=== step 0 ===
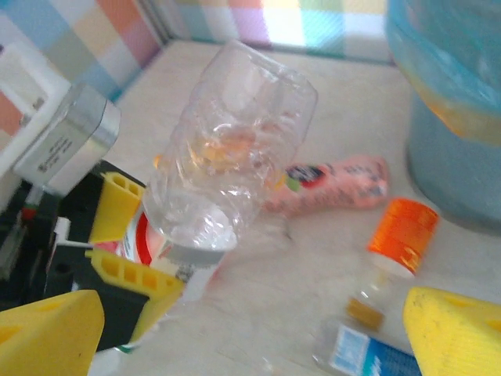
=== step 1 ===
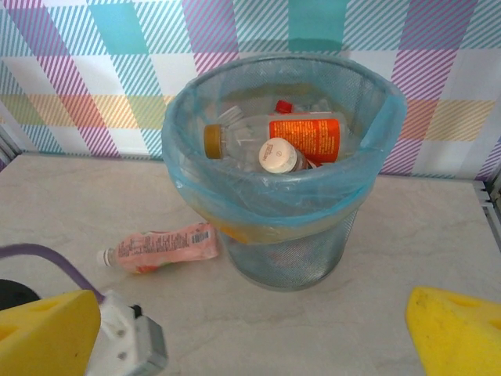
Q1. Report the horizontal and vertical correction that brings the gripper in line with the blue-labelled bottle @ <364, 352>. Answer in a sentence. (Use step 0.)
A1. To aim the arm at the blue-labelled bottle @ <364, 352>, jog it 0.113 metres right and 0.204 metres down.

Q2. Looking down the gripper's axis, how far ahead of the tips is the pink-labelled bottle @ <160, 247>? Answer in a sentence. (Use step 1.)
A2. Looking down the gripper's axis, the fingertips are behind the pink-labelled bottle @ <160, 247> by 0.347 metres.

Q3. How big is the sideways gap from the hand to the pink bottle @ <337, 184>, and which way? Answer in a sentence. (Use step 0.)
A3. The lateral move that lines the hand up with the pink bottle @ <337, 184> is 0.116 metres right.

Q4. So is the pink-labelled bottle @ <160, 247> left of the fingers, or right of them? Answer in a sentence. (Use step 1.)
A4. The pink-labelled bottle @ <160, 247> lies to the gripper's left.

